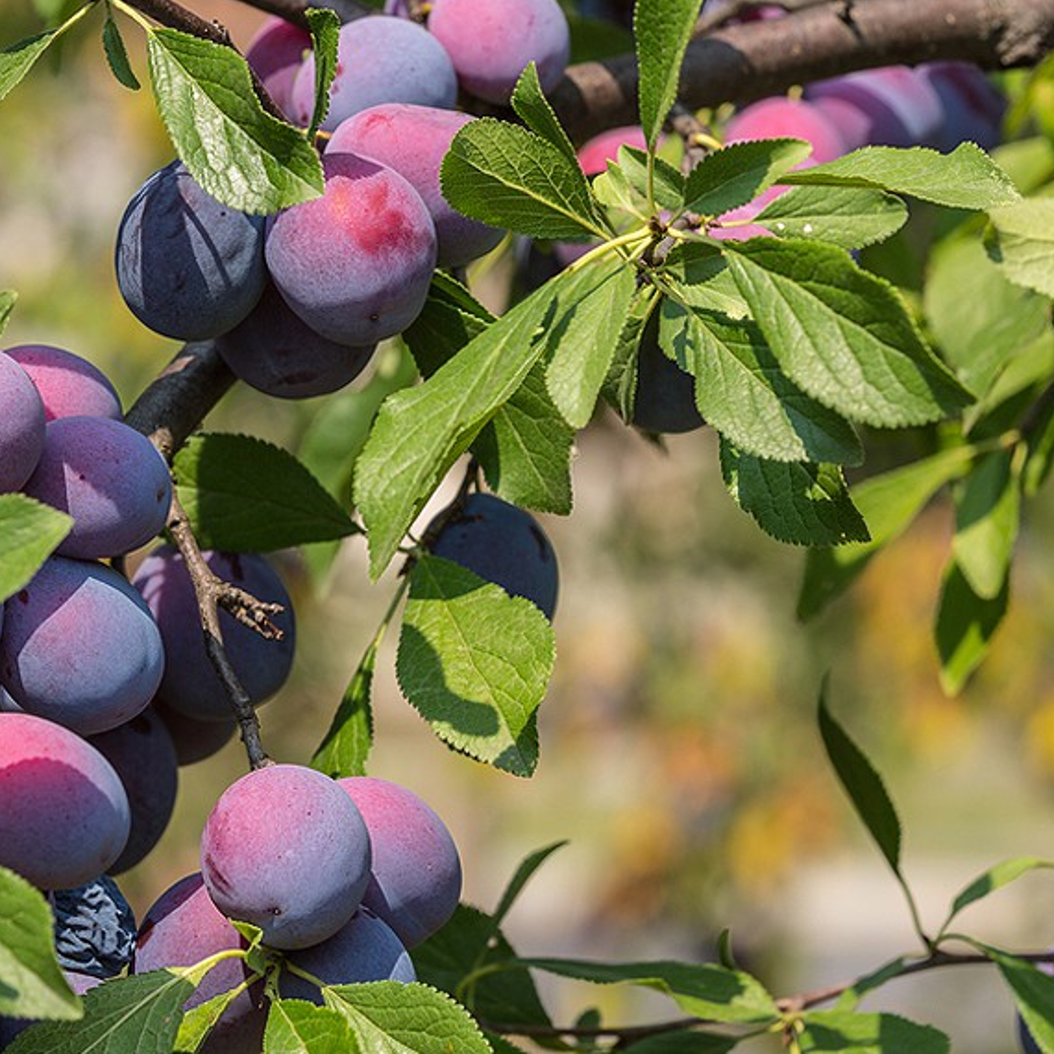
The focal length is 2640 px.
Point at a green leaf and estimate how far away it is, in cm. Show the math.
Pixel: (446, 418)
Edges: (365, 522), (583, 267)
Size in pixels = sqrt((583 - 365)^2 + (522 - 267)^2) = 335 px
True size ≈ 6.2 cm
Depth = focal length * true size / size in pixels = 2640 * 6.2 / 335 = 48.9 cm
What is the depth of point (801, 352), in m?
0.477
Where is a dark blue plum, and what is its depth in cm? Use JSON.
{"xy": [30, 799], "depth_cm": 46.5}
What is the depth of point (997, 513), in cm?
72.8
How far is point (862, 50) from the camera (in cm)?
67.6
